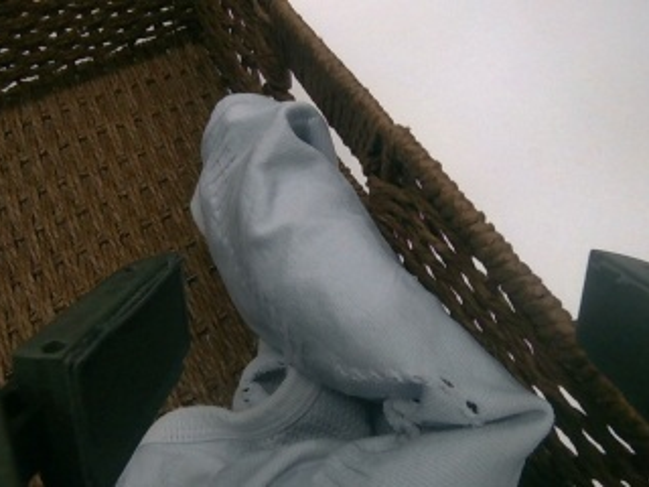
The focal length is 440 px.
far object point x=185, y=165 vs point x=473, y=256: point x=185, y=165
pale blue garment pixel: x=333, y=295
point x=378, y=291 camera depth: 13.5 cm
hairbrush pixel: hairbrush not visible
